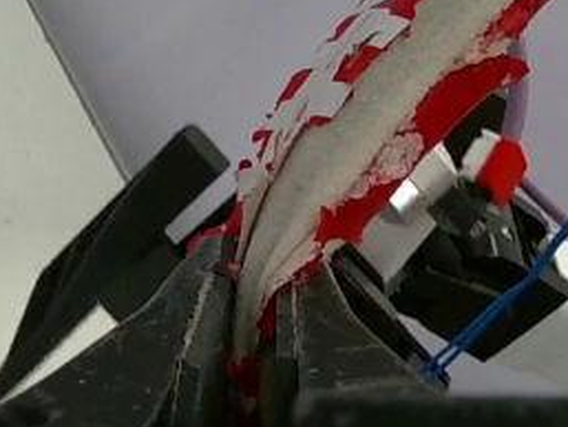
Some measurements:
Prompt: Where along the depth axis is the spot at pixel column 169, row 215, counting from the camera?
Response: It's 30.5 cm away.

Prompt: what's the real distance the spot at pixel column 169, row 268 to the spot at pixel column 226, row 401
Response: I'd say 22.4 cm.

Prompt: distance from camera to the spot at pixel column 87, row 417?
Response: About 7.5 cm from the camera.

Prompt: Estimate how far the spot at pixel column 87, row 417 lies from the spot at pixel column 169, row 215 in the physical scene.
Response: About 23.2 cm, straight-line.

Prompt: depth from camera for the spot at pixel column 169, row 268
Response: Roughly 33.3 cm.

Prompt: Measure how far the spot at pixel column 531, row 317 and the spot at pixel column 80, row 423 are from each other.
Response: I'd say 36.7 cm.

